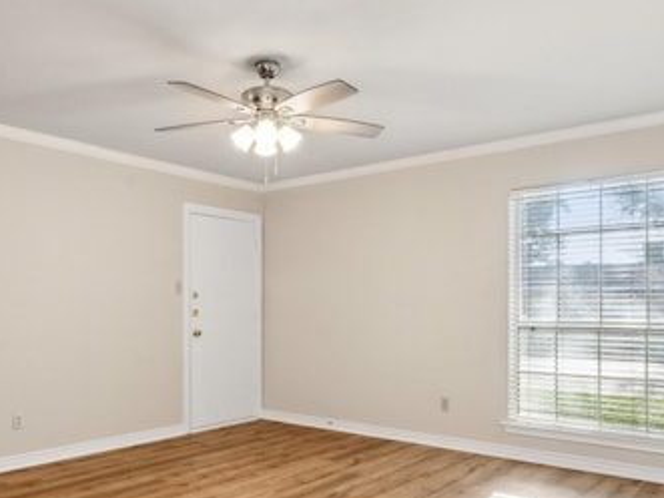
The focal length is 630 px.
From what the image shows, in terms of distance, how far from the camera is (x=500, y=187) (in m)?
5.28

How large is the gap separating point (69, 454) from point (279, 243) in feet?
9.75

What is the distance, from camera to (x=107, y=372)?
503cm

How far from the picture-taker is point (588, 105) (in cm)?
442

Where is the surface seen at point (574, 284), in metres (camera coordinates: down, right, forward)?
(0.28, 1.78, 4.95)

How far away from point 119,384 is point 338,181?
2805 mm

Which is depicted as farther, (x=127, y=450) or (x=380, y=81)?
(x=127, y=450)

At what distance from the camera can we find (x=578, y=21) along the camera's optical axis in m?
3.15

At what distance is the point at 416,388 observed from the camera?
18.3 feet

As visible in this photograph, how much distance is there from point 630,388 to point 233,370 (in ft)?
11.4

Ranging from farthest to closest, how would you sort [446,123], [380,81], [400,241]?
1. [400,241]
2. [446,123]
3. [380,81]

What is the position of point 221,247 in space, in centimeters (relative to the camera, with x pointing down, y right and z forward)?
(-1, -113, 621)

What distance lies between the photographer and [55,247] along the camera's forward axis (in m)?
4.72

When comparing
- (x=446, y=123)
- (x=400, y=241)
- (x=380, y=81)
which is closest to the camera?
(x=380, y=81)

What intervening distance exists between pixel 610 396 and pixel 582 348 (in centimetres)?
38

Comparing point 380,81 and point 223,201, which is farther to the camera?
point 223,201

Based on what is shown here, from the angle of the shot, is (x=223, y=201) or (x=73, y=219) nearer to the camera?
(x=73, y=219)

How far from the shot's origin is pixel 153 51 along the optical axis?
3.19m

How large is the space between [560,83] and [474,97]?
0.49 meters

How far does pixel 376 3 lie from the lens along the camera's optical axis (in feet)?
9.32

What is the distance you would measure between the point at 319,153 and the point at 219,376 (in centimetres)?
239

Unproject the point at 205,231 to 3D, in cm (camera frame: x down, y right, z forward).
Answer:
(-16, -126, 605)

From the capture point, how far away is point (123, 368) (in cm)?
516
